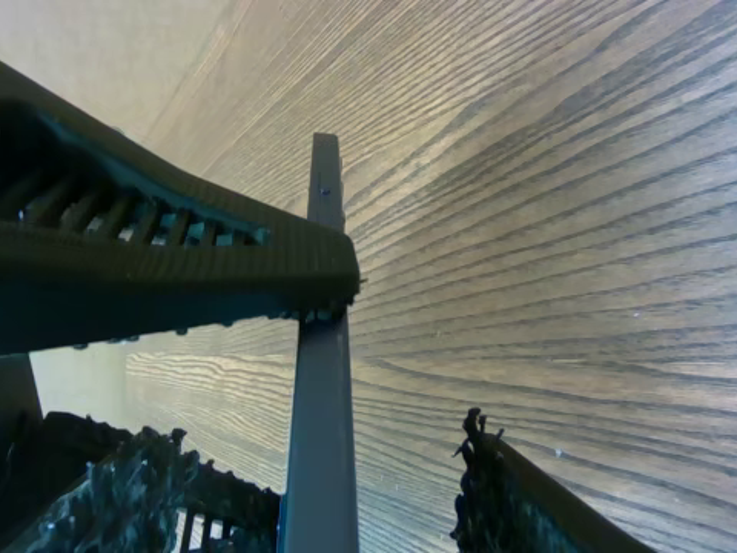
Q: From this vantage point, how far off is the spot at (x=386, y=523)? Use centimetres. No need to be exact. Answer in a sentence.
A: The camera sees the spot at (x=386, y=523) at a depth of 27 centimeters.
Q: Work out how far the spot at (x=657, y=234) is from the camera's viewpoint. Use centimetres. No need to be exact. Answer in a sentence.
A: The distance between the lens and the spot at (x=657, y=234) is 17 centimeters.
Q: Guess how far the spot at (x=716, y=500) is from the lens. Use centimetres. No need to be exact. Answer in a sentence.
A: Looking through the camera, the spot at (x=716, y=500) is about 15 centimeters away.
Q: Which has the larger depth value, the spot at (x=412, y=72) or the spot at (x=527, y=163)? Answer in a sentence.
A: Ranking the spot at (x=412, y=72) and the spot at (x=527, y=163) by depth, the farther comes out as the spot at (x=412, y=72).
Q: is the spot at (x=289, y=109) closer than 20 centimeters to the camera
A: No
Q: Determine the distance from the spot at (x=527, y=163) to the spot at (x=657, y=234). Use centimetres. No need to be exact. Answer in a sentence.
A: The vector from the spot at (x=527, y=163) to the spot at (x=657, y=234) has a length of 6 centimeters.
